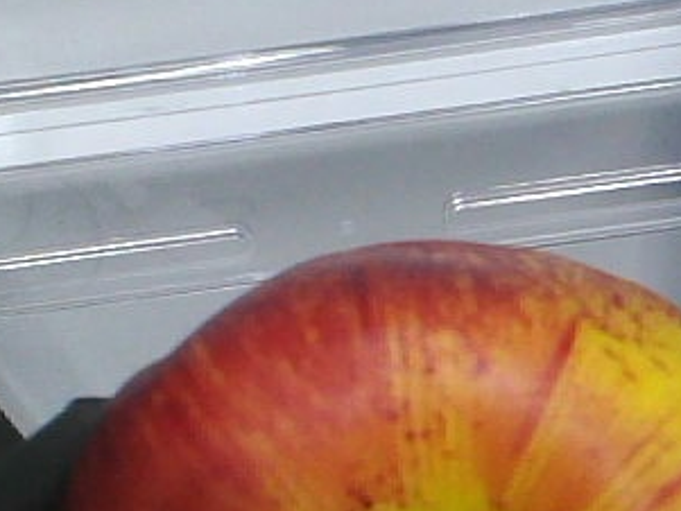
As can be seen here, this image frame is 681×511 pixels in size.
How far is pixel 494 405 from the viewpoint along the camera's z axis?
87 mm

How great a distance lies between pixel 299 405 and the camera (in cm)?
8.8

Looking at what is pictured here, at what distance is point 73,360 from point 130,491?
373mm

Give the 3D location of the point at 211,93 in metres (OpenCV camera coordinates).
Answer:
(-0.038, -0.048, 0.336)

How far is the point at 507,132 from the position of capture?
32.4 centimetres

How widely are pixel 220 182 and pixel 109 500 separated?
0.786 ft

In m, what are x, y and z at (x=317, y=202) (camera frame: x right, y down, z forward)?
(-0.006, -0.015, 0.324)

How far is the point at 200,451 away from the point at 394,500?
0.016 meters

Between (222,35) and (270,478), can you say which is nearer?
(270,478)

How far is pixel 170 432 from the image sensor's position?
0.305 ft

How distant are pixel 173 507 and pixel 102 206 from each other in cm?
25.4

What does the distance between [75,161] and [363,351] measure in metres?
0.272

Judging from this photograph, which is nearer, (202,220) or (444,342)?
(444,342)

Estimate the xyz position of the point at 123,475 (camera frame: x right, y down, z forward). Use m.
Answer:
(-0.018, 0.018, 0.096)

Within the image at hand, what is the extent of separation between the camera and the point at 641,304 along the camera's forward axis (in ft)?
0.334

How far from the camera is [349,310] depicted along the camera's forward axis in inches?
3.63

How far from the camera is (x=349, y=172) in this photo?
12.84 inches

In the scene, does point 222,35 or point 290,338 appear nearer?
point 290,338

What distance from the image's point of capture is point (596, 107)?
12.71 inches

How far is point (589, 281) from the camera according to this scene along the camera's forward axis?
3.95 inches

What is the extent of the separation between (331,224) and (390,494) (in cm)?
23.5
